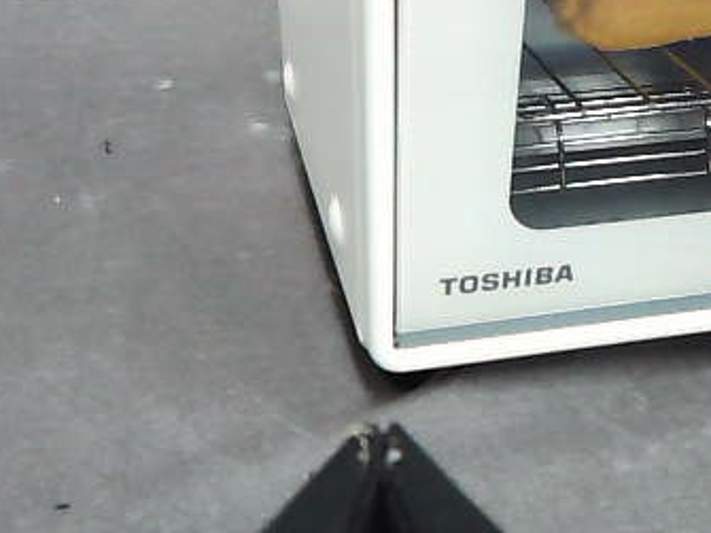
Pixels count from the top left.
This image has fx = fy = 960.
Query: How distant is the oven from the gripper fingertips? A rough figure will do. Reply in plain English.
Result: The gap is 146mm.
